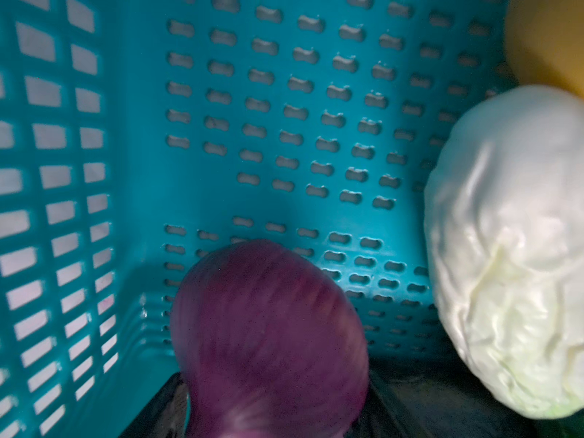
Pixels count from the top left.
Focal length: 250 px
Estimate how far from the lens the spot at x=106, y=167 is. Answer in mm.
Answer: Approximately 89mm.
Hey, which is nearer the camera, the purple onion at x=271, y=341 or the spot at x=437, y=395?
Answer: Pretty sure it's the purple onion at x=271, y=341.
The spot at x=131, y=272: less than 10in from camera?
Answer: yes
